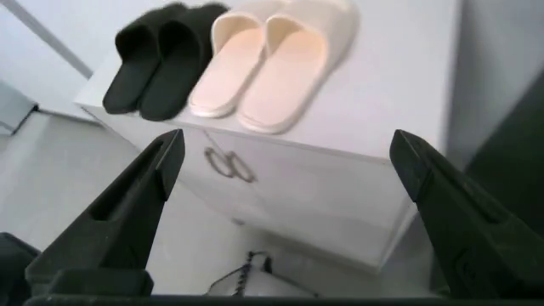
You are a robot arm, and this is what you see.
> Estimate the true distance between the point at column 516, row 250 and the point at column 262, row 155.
Around 38.7 centimetres.
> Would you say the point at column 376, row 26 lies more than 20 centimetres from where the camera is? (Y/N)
Y
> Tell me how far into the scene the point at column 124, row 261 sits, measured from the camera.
7.2 centimetres or so.
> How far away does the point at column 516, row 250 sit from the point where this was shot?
I'd say 6.6 centimetres.
